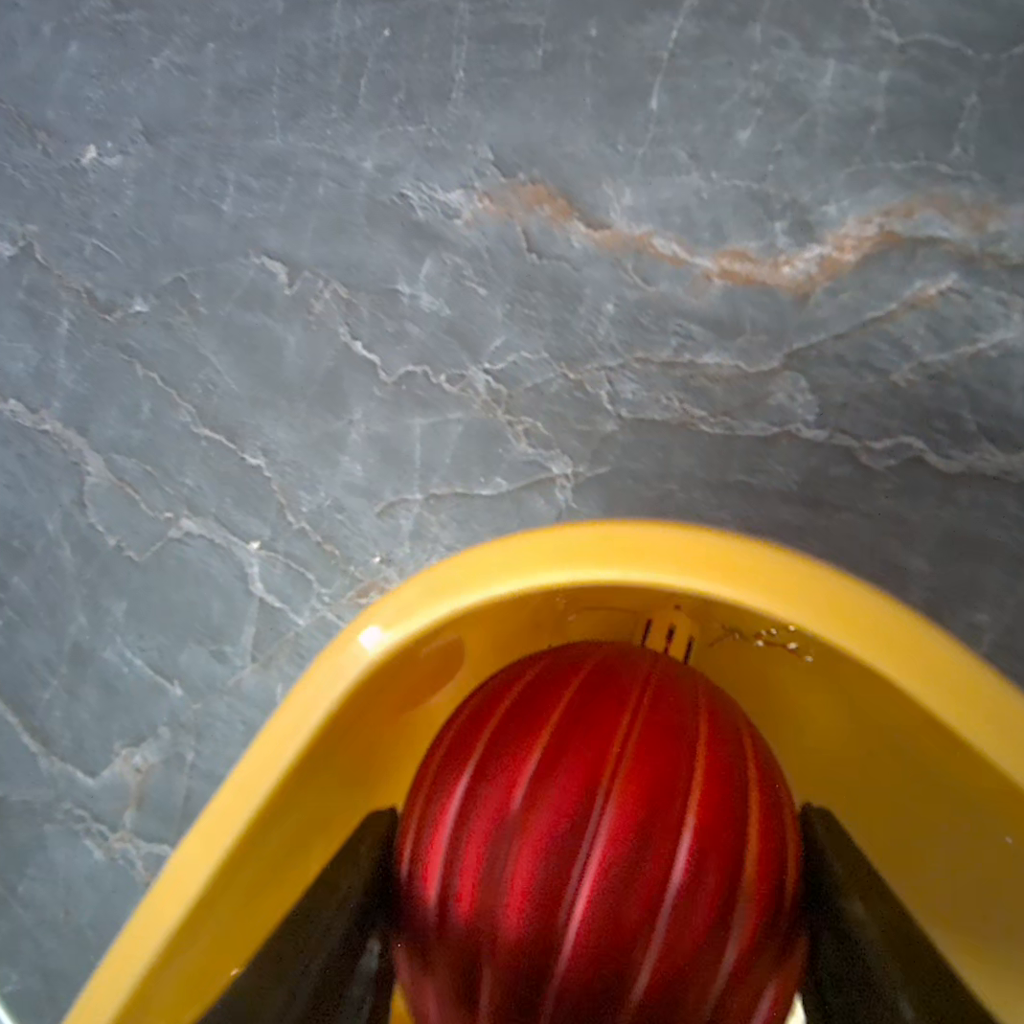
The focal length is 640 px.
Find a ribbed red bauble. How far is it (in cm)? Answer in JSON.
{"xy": [600, 853], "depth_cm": 6.6}
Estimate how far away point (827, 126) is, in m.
0.120
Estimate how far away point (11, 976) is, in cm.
17.4
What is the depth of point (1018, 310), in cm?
11.1
